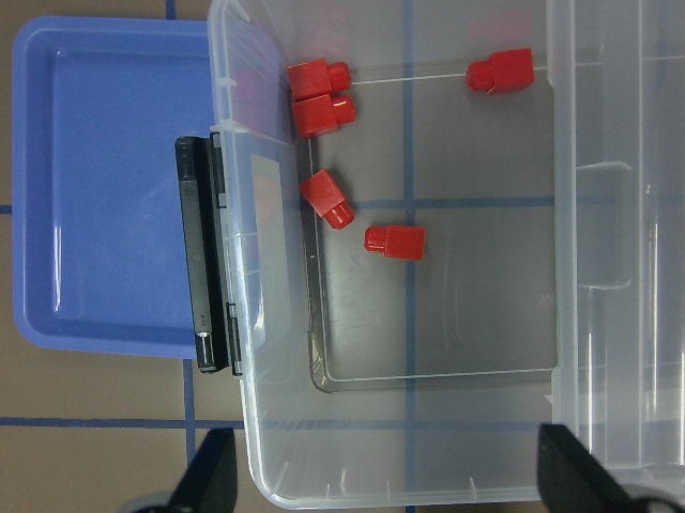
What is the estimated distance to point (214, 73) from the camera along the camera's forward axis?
0.337m

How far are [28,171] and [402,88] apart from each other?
383mm

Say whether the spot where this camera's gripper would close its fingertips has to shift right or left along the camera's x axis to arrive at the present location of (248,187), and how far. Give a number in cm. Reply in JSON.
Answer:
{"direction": "left", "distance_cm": 8.1}

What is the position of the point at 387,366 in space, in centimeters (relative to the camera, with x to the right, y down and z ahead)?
(4.4, 11.2, 51.7)

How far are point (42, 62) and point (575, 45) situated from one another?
0.492 m

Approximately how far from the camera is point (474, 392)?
1.689ft

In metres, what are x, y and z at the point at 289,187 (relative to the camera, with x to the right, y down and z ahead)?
(-0.052, -0.067, 0.464)

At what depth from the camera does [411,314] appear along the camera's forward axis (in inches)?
20.12

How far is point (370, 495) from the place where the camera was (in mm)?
356

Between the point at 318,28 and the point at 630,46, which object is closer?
the point at 630,46

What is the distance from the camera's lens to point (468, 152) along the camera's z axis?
1.617 ft

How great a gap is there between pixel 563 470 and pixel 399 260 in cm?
38.2

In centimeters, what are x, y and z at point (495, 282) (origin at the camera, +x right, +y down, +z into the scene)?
(15.2, 2.5, 50.4)

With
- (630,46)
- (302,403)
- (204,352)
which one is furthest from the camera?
(302,403)

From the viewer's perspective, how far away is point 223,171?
0.346 metres

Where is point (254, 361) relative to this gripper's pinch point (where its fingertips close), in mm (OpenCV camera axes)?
(-77, 16, 191)

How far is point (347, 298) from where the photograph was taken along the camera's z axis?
0.512 meters

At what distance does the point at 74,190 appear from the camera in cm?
51.8

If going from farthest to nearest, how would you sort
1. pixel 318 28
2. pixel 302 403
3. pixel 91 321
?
1. pixel 91 321
2. pixel 302 403
3. pixel 318 28

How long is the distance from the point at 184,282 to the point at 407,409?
0.880 feet

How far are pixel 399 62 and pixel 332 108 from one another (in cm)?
8.6

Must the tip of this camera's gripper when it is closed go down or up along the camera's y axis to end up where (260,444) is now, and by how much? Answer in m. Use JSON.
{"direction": "down", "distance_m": 0.076}

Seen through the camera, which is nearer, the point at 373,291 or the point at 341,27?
the point at 341,27

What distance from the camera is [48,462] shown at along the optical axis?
54.9cm

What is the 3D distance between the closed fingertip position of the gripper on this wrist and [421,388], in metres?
0.371

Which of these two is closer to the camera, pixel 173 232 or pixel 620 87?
pixel 620 87

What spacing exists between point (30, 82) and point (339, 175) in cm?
32.1
